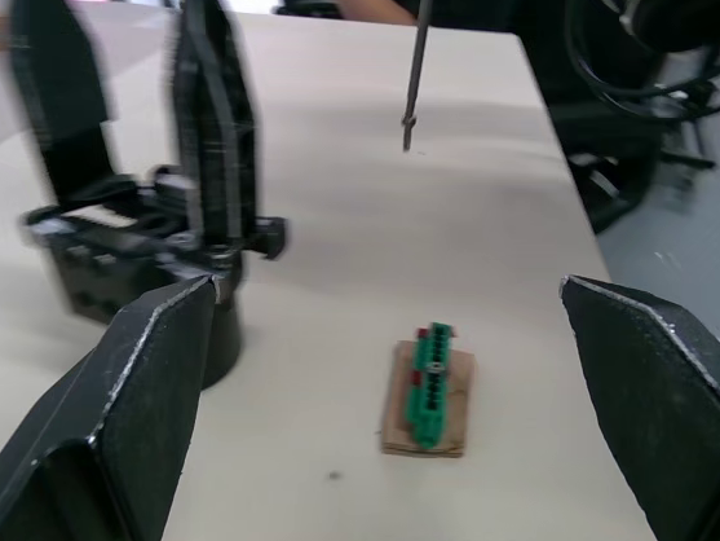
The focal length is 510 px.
Q1. What distance is the small green terminal block from the camera at in m? Round it. Digits only.
A1. 0.19

Q2. Let me know whether the small green terminal block exceeds 0.03 m in width. (yes/no)
A2. no

